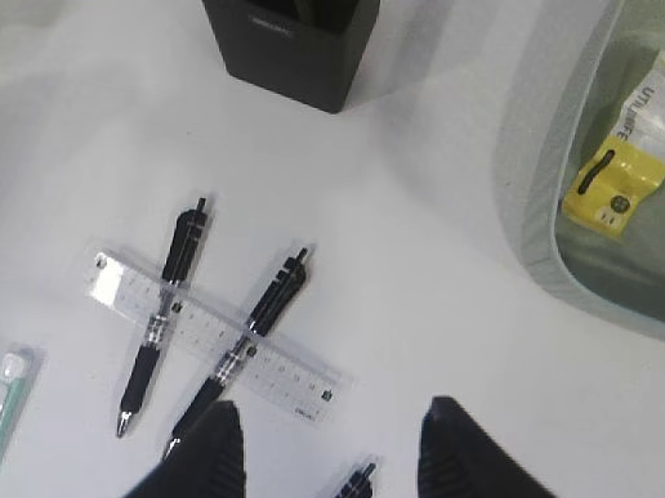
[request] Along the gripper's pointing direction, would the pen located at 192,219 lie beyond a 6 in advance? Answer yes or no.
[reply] yes
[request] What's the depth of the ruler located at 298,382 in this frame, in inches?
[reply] Depth: 14.1 in.
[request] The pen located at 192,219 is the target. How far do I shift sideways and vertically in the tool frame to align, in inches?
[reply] In the gripper frame, pointing the fingers straight at the pen located at 192,219 calls for a shift of 2.9 in to the left and 1.8 in down.
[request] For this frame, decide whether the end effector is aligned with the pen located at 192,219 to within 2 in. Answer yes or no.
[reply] no
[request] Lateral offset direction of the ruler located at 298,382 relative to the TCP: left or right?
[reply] I'm going with left.
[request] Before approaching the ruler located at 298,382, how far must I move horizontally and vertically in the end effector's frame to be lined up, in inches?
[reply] The gripper should go 0.5 in to the left and 5.0 in down.
